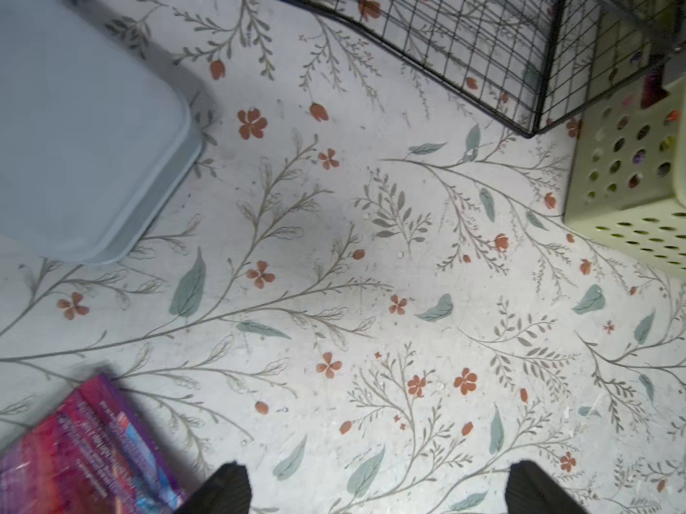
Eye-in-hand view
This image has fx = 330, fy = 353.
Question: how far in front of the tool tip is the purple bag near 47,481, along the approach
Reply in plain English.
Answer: The approach-axis offset between the TCP and the purple bag near 47,481 is 2.8 cm.

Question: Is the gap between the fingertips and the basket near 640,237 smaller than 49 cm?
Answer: Yes

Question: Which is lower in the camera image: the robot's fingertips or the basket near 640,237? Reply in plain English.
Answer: The robot's fingertips are lower in the camera image.

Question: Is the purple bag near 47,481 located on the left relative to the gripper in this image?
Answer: Yes

